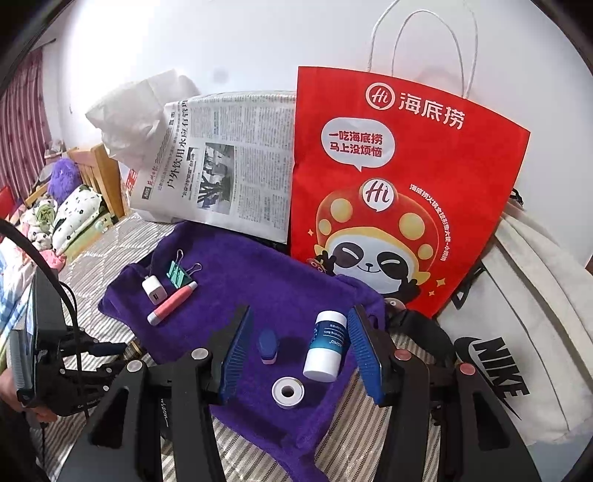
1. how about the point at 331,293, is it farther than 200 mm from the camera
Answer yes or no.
Yes.
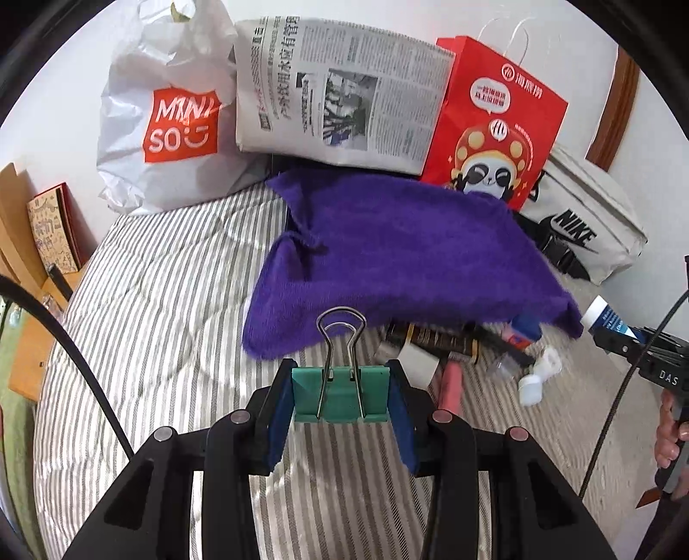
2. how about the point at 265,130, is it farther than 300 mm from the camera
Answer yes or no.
No.
